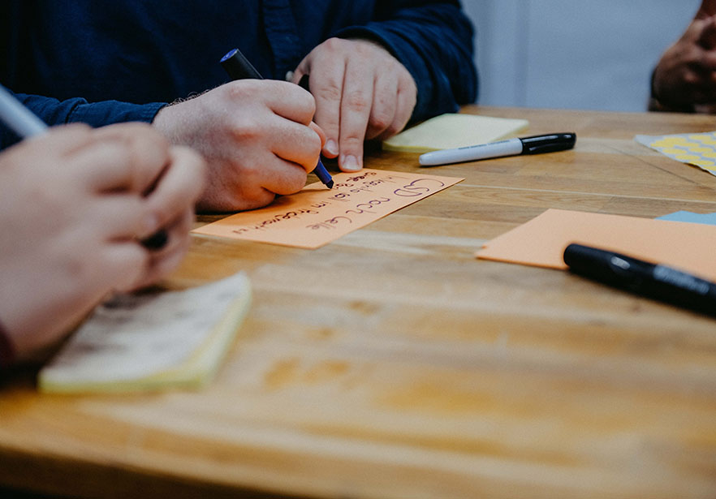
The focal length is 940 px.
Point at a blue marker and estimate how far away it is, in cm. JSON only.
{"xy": [249, 71], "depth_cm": 67.5}
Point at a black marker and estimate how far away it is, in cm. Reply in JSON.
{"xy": [502, 148], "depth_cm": 76.9}
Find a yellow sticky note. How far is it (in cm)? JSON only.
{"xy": [453, 133], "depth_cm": 84.2}
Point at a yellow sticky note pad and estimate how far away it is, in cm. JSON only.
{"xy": [151, 341], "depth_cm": 45.7}
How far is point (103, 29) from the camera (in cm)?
80.5
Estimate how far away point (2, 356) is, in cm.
43.7
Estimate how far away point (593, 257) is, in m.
0.514
